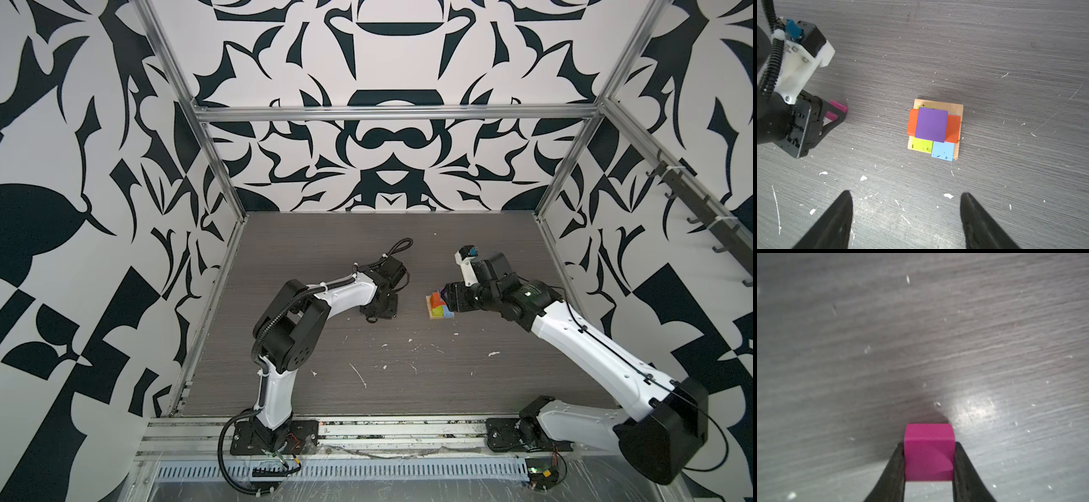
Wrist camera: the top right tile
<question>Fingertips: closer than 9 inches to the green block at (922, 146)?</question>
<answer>yep</answer>
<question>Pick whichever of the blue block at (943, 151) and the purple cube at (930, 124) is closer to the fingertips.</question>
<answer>purple cube</answer>
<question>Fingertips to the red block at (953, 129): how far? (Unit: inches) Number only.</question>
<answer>4.4</answer>
